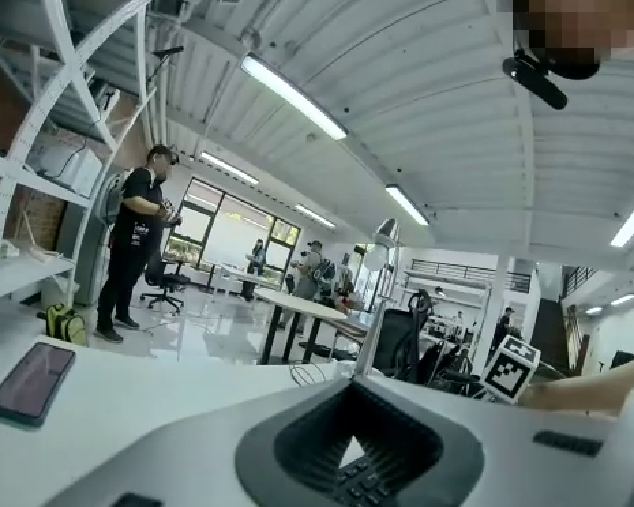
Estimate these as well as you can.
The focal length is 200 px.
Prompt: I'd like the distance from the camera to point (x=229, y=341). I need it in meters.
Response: 2.4 metres

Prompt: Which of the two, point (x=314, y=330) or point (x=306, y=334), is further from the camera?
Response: point (x=306, y=334)

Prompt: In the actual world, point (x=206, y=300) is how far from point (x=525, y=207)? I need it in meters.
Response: 5.4 metres

